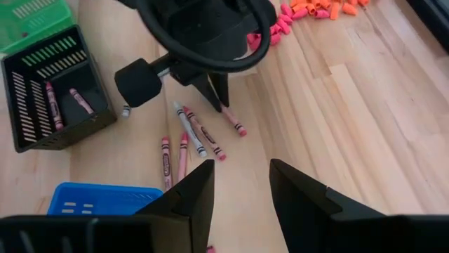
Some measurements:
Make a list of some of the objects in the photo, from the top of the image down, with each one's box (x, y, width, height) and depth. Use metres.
1. green plastic basket: [0, 0, 75, 54], 0.402 m
2. pink eraser cap: [292, 8, 16, 12], 0.348 m
3. black plastic basket: [2, 25, 114, 128], 0.340 m
4. white crayon: [173, 101, 34, 56], 0.282 m
5. blue plastic basket: [48, 183, 115, 32], 0.235 m

